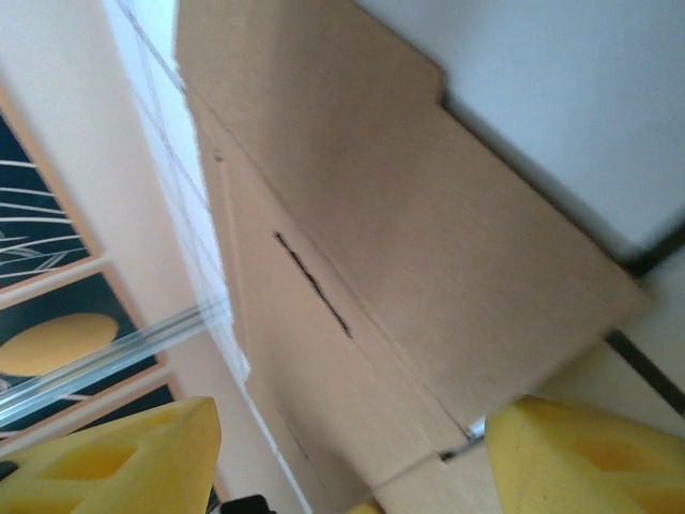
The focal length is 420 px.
the depth at the spot at (587, 424) (centimetres)? Answer in a sentence.
It's about 7.2 cm away.
What's the depth to the spot at (493, 95) (centimetres)? Tell me briefly.
Approximately 7.1 cm.
What's the z-distance of the spot at (620, 245) from the camera (centimetres)? Tell me briefly.
Maybe 6.3 cm.
Tell me the distance between the camera and the spot at (617, 439). I need it in centimetres. Answer in a sentence.
Its depth is about 6.9 cm.
What's the spatial distance between the spot at (154, 77) and the spot at (617, 439) (centimetres)? Answer in a sentence.
They're about 32.8 cm apart.
Who's closer to the camera, the spot at (154, 77) or the spot at (105, 327)? Answer in a sentence.
It looks like the spot at (154, 77) is nearer.
The spot at (587, 424) from the spot at (332, 368), distance (centimetres)? Tell me briefly.
Best guess: 14.7 cm.
